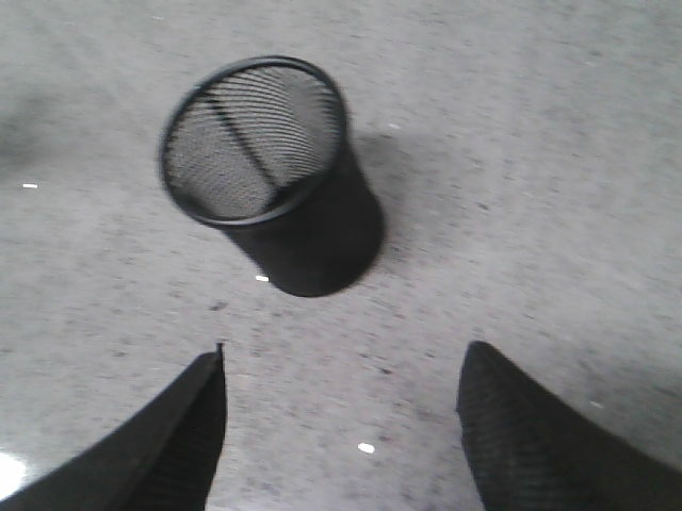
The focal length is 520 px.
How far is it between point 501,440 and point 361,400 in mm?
177

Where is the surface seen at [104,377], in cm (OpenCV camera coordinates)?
(-13.9, 7.7, 30.5)

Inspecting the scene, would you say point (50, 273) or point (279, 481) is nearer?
point (279, 481)

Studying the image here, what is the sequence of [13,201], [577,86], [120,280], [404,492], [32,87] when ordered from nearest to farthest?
[404,492] → [577,86] → [120,280] → [13,201] → [32,87]

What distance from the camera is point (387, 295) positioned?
0.282 m

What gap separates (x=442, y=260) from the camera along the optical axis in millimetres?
282

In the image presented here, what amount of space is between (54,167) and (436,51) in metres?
0.290

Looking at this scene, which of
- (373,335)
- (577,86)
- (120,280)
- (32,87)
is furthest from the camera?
(32,87)

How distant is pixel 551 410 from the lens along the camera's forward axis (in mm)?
83

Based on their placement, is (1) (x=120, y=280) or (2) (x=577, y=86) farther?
(1) (x=120, y=280)

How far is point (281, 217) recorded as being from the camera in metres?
0.209

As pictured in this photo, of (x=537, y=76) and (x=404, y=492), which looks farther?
(x=537, y=76)

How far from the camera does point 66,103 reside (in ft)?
1.389

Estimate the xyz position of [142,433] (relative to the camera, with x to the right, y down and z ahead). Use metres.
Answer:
(-0.031, 0.029, 0.080)

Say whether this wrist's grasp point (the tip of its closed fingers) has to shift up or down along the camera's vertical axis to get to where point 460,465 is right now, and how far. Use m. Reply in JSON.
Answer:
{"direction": "down", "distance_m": 0.068}

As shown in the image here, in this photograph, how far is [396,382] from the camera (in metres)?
0.261

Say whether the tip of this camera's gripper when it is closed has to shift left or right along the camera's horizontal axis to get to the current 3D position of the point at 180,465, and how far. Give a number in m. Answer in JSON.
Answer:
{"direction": "left", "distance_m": 0.027}

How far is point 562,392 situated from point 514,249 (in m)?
0.074

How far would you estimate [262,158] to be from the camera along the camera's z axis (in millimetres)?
298

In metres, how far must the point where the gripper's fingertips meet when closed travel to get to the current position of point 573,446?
0.054

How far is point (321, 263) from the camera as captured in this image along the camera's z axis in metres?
0.259

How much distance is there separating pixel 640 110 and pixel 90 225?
35.0 centimetres

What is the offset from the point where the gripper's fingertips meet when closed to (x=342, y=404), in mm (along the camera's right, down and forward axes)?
(-2, 49, 146)

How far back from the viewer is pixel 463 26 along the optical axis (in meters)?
0.350

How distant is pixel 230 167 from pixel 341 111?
88 millimetres

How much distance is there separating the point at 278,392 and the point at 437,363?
0.084 metres

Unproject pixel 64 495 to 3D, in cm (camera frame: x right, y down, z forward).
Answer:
(-3.5, 3.1, 6.5)
